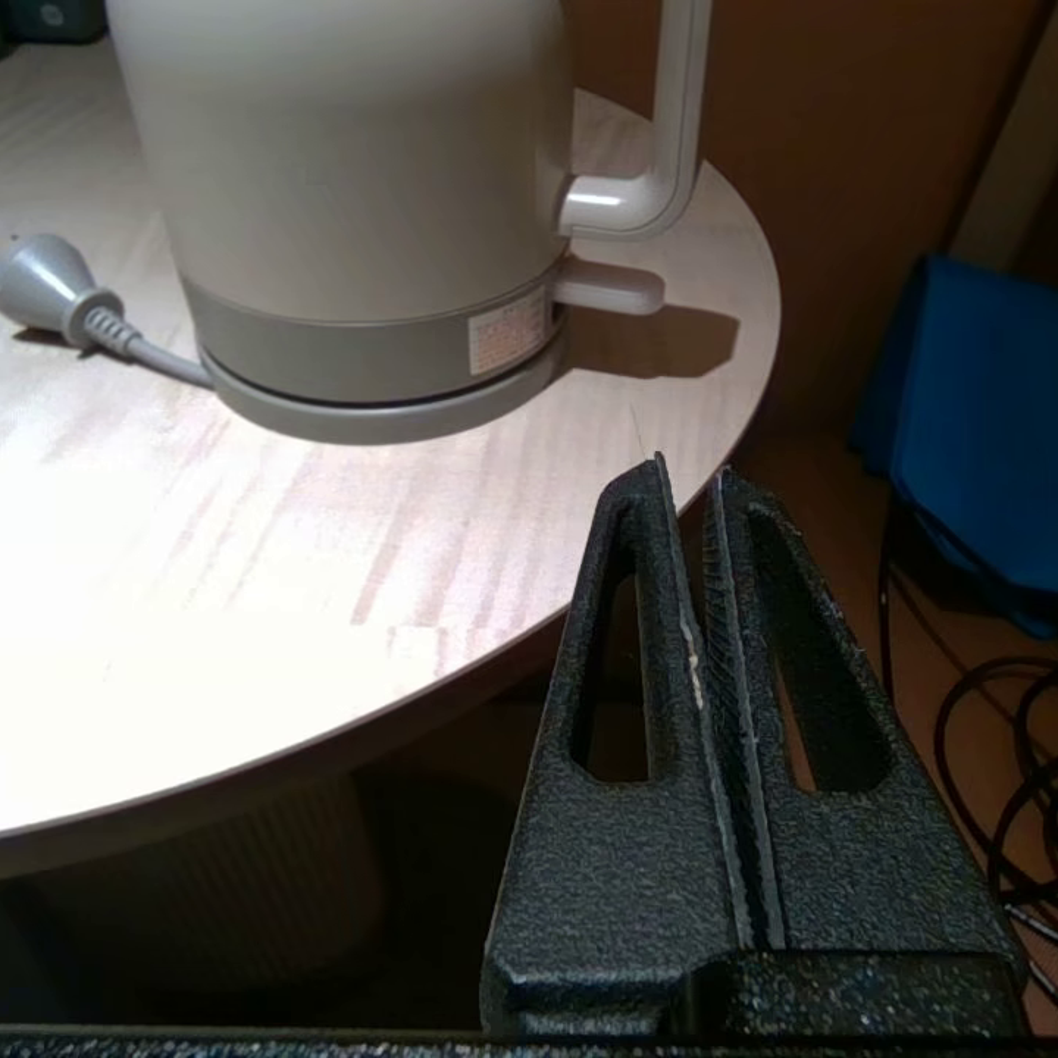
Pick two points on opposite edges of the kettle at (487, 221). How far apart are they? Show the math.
Actual size ≈ 16.1 cm
Edges: (166, 221), (675, 221)
Apparent size = 675 - 166 = 509 px
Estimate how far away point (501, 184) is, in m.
0.286
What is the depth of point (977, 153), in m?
0.699
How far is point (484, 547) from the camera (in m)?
0.292
